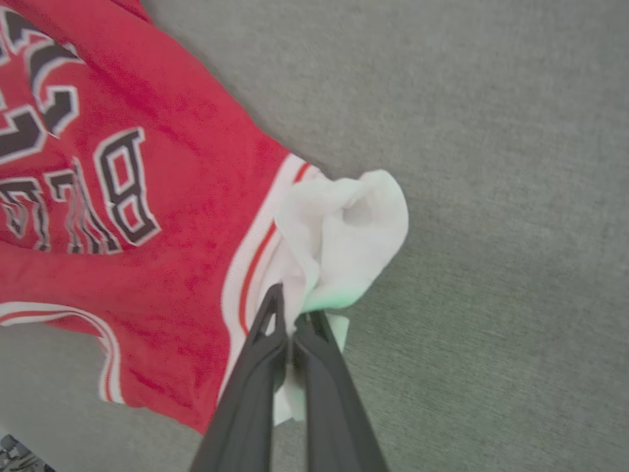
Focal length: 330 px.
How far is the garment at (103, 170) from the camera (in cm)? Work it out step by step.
Real span: about 18.4 cm
Opposite edges: (36, 321), (165, 34)
Span in pixels = sqrt((165 - 36)^2 + (321 - 34)^2) = 315 px
Depth = focal length * real span / span in pixels = 330 * 18.4 / 315 = 19.3 cm
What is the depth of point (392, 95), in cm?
17.3
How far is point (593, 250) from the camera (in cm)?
14.1
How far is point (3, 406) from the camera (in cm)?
24.8
